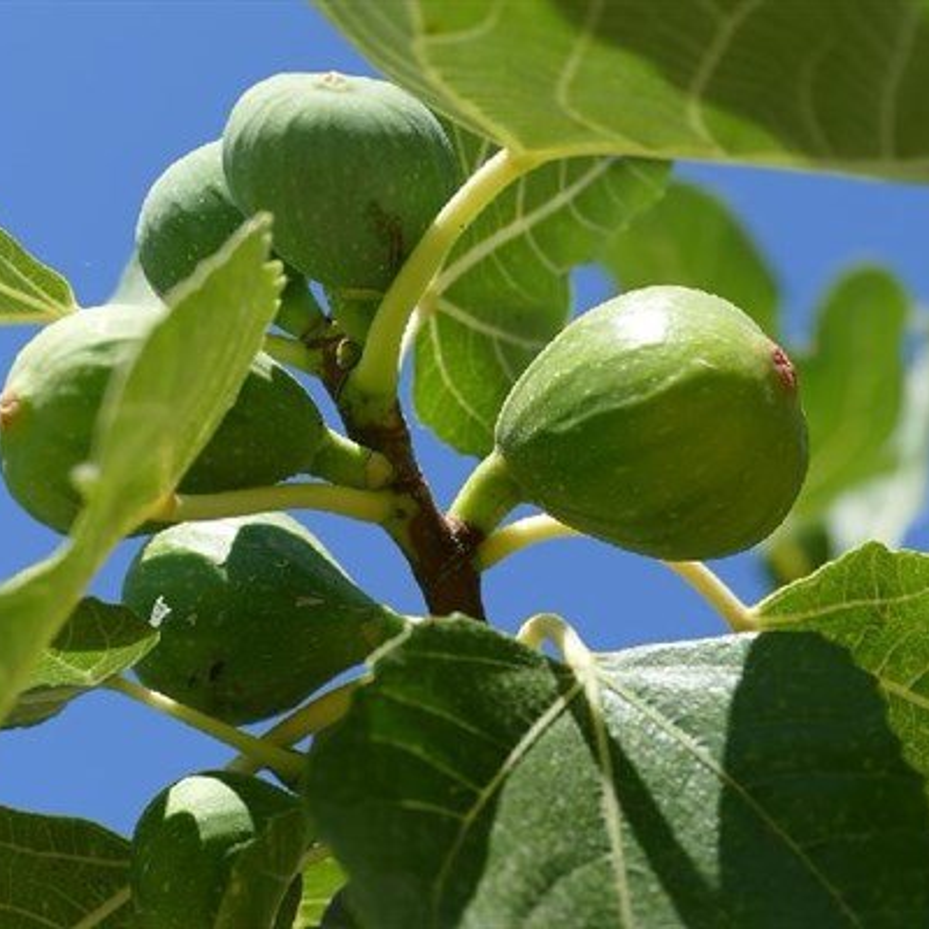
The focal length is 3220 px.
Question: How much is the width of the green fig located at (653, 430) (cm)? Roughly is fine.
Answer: About 4 cm.

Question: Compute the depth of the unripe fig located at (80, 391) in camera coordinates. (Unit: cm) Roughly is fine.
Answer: About 46 cm.

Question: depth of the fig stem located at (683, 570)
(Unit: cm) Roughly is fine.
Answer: About 52 cm.

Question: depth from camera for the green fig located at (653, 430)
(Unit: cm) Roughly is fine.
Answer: About 46 cm.

